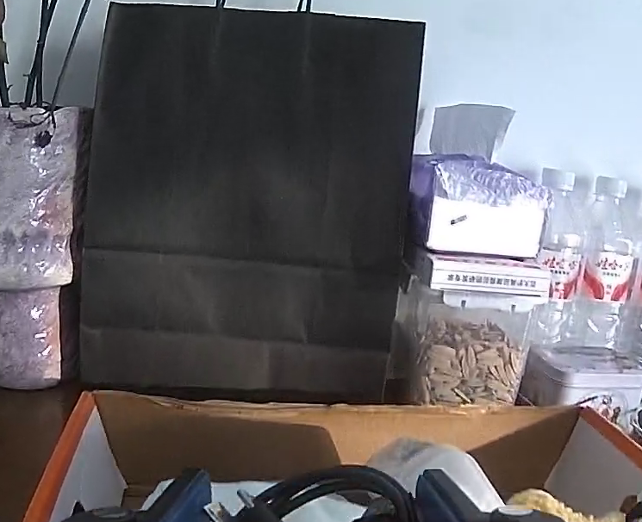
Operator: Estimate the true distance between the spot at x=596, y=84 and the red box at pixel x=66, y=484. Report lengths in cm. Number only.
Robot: 59.0
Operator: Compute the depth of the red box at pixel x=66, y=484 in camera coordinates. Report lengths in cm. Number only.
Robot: 27.1
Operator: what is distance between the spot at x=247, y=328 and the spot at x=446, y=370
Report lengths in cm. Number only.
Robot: 16.6
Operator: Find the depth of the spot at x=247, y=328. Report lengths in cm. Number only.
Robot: 51.0
